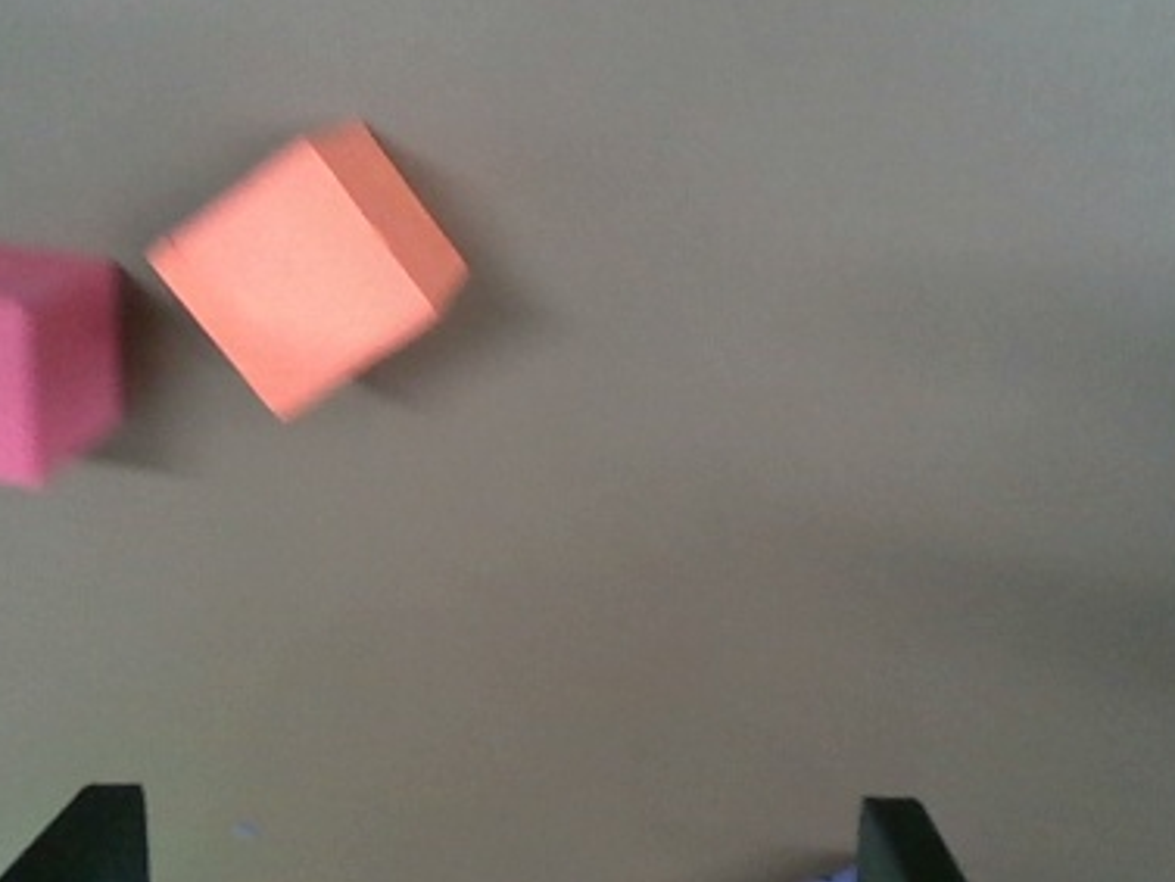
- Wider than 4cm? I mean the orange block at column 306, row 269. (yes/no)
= Yes
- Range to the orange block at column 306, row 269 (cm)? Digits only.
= 34.6
